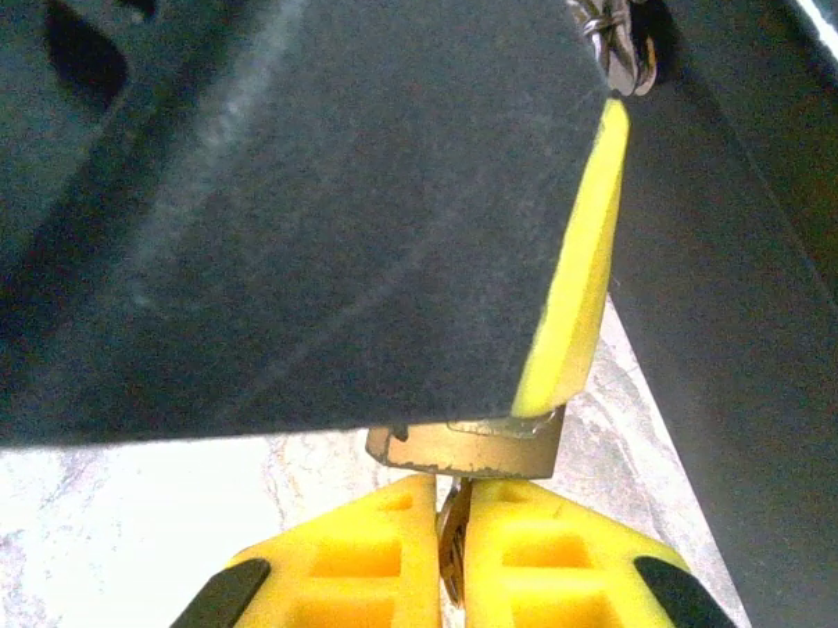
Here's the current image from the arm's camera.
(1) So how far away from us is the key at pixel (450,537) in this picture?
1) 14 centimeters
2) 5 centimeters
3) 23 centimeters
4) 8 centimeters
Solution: 4
